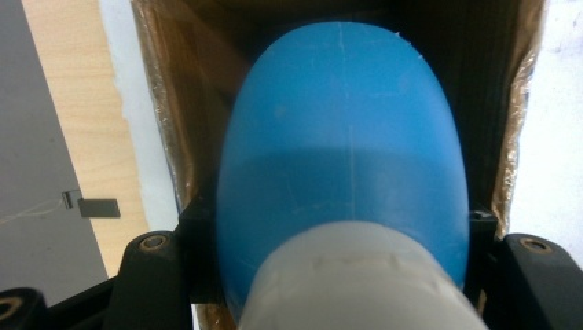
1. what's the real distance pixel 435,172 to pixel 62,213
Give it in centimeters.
138.3cm
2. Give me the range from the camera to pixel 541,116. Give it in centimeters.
22.5cm
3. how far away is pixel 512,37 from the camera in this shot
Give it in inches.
2.9in
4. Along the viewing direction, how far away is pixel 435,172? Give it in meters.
0.068m
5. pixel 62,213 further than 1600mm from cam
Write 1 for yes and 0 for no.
0
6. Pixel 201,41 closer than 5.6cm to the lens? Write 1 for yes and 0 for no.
0
